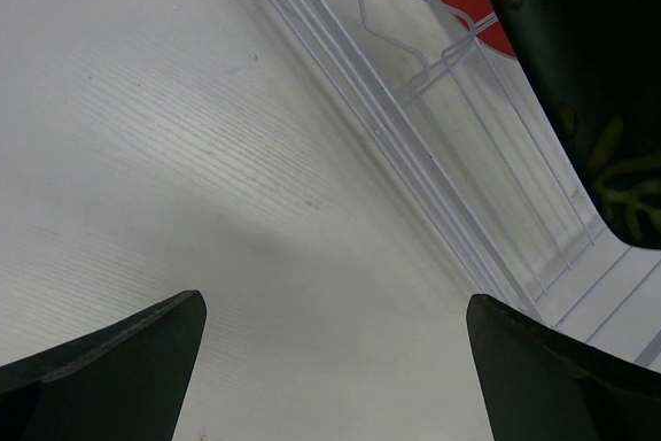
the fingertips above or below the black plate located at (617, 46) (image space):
below
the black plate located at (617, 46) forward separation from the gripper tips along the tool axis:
74 mm
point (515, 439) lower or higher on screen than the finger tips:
lower
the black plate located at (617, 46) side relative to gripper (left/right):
right
